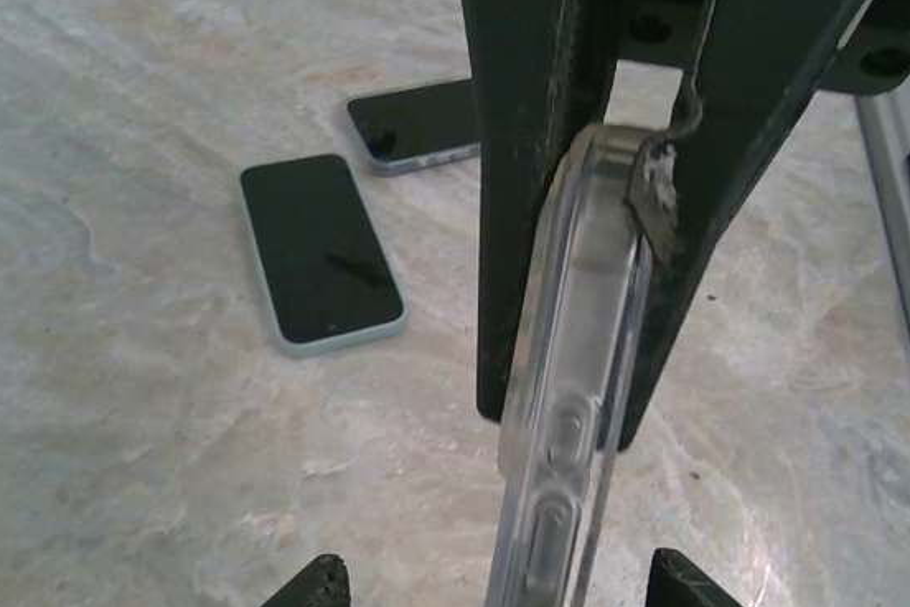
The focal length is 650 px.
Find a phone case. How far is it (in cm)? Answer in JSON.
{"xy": [592, 259], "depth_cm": 7.3}
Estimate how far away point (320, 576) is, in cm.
8.4
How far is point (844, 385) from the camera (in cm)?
38.2
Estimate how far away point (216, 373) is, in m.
0.345
